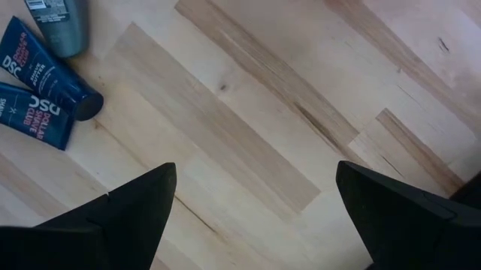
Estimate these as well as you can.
The gripper's remaining advance to be level with the dark grey deodorant is 10.4 cm.
Relative to the jaws, the side-to-side position of the dark grey deodorant is 14.3 cm left.
The vertical component of the dark grey deodorant's offset from the gripper axis, in the wrist image, is 7.6 cm up.
